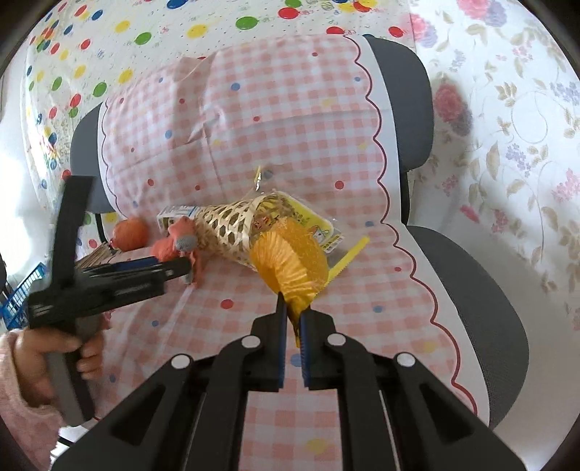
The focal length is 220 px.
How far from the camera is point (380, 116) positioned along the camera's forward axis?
0.965ft

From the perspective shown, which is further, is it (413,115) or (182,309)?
(413,115)

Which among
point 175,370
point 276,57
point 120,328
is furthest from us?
point 276,57

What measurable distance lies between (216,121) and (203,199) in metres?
0.14

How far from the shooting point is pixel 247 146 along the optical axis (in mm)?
326

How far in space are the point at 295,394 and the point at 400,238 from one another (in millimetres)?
269

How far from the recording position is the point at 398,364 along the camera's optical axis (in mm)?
63

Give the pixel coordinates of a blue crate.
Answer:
[25,290]

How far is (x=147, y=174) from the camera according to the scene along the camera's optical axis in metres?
0.34

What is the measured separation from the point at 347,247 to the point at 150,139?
372 mm

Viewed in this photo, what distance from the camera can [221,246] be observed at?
25.6 cm

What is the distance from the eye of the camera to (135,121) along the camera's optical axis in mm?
300

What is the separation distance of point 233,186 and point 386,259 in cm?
26.9

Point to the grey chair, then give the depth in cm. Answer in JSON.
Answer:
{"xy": [471, 283], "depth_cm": 20.8}

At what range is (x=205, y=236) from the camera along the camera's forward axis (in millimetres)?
271

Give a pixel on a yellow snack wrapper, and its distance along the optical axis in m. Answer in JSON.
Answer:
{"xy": [319, 228], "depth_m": 0.296}

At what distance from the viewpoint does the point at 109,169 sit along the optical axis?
1.118 feet

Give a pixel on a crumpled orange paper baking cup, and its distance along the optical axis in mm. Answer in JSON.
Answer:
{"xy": [290, 257], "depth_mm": 114}

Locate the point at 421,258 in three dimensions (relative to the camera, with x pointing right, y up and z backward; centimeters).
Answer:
(18.1, -1.9, -26.7)

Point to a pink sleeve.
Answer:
[18,416]

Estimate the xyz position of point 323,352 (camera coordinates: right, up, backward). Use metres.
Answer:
(0.013, -0.040, -0.076)

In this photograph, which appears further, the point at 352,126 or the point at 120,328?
the point at 352,126
